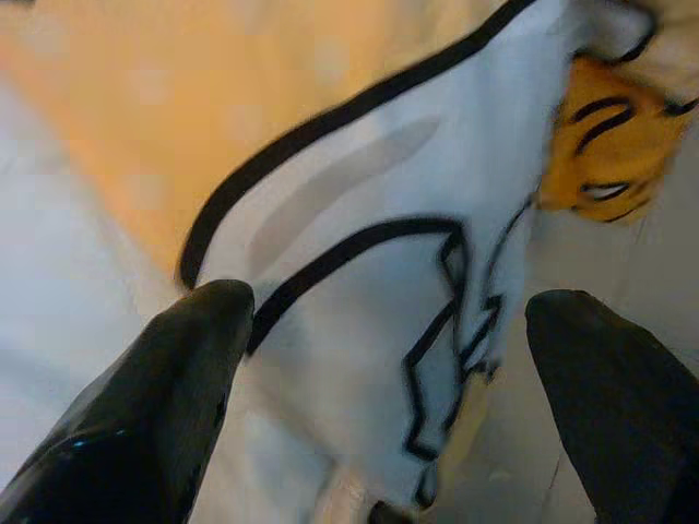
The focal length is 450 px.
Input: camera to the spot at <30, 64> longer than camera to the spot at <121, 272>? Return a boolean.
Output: False
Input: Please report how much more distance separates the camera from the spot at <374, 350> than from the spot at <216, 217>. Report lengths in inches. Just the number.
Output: 1.0
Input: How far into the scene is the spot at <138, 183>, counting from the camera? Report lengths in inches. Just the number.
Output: 4.1
